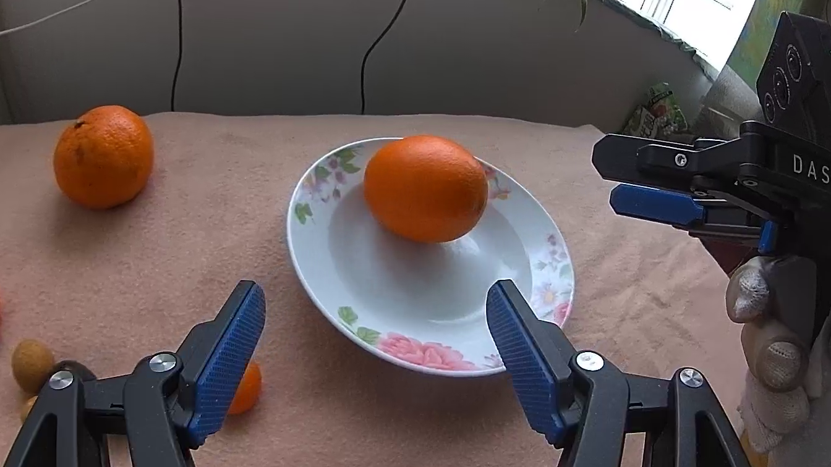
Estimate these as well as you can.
Q: How wide is the fruit near 426,189, for grasping purposes, in mm? No need to be exact. Number only.
A: 70
Q: Which object has the greater depth, the peach-pink cloth or the white flower-patterned plate?
A: white flower-patterned plate
Q: Along the viewing direction, how far away is the fruit near 426,189, in mm? No need to be exact. Number only.
A: 198
